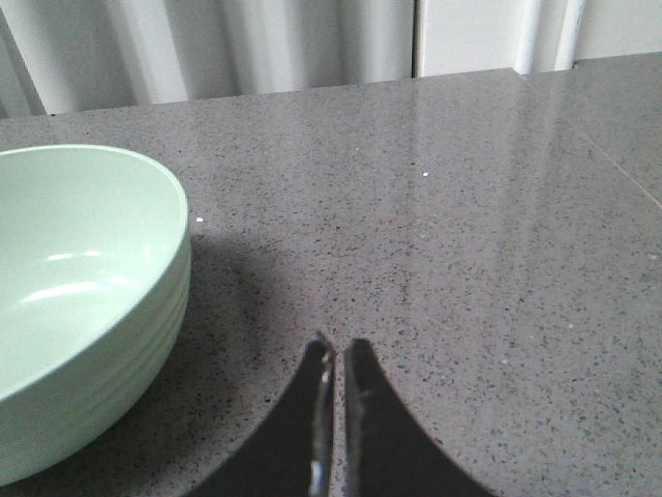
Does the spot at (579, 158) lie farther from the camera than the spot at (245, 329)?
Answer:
yes
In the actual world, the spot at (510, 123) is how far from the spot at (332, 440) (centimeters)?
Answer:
Somewhere around 46.5 cm.
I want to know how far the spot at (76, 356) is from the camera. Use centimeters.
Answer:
The spot at (76, 356) sits about 17.7 cm away.
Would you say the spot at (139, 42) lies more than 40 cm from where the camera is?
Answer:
yes
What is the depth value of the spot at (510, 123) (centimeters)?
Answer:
The camera is 50.1 cm from the spot at (510, 123).
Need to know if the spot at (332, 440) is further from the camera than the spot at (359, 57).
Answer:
no
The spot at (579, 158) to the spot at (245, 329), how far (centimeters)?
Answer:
It comes to 32.1 cm.
